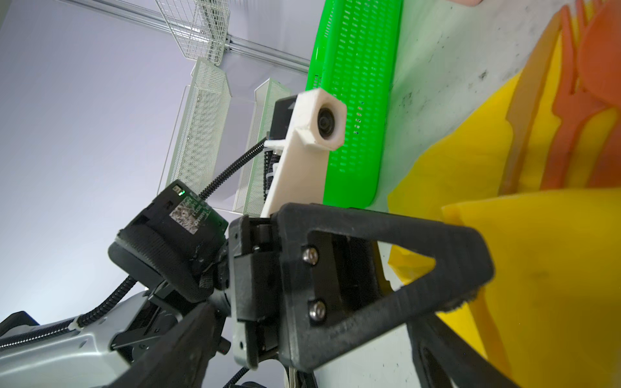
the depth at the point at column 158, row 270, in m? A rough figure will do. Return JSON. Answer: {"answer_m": 0.14}
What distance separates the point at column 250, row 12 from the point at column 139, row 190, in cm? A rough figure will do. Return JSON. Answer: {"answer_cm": 54}
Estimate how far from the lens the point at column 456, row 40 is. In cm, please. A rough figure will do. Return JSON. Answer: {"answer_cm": 19}
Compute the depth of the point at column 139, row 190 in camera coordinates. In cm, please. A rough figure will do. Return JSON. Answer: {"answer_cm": 59}
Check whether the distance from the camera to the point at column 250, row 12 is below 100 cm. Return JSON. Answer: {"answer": true}
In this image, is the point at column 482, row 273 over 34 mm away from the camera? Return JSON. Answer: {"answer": true}
